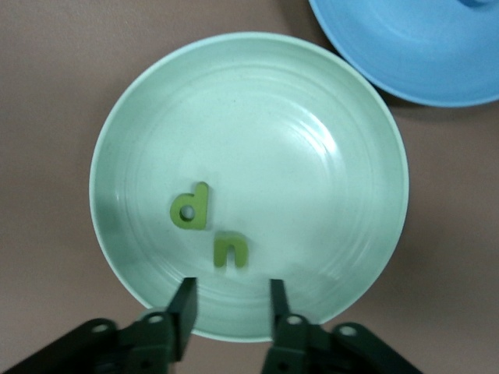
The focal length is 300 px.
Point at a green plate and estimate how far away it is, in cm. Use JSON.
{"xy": [259, 116], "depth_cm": 19.7}
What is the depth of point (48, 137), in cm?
19.8
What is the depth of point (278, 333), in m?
0.11
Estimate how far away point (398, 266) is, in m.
0.23
